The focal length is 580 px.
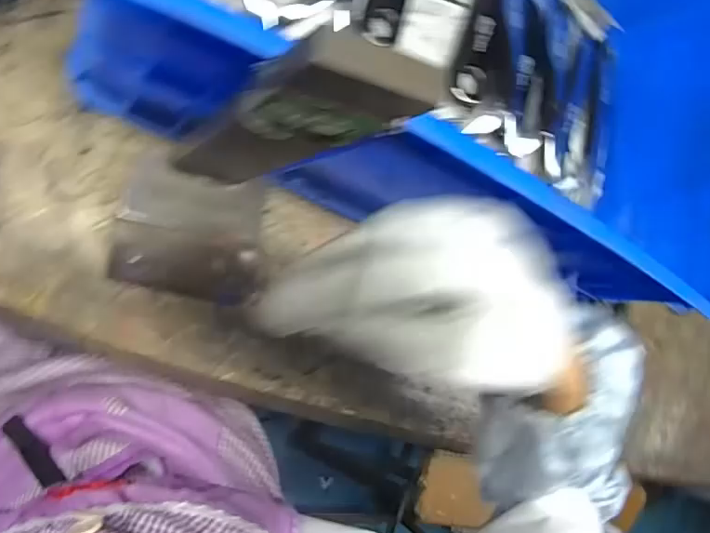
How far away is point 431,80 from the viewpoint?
0.597 feet

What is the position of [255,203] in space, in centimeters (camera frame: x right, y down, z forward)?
(-6.8, -4.3, 39.1)

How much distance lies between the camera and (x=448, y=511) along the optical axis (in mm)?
860

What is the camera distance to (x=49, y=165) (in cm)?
35.0

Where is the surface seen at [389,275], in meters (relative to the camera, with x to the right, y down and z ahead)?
(0.012, 0.003, 0.198)

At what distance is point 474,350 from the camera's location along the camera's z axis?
8.48 inches

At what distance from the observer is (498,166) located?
0.281m

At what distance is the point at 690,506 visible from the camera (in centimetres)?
261.9

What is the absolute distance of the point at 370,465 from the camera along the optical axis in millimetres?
1318

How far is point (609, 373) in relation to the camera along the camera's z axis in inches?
11.64

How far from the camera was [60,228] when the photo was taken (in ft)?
1.169

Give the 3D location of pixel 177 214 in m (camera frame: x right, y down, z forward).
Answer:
(-0.114, -0.033, 0.357)
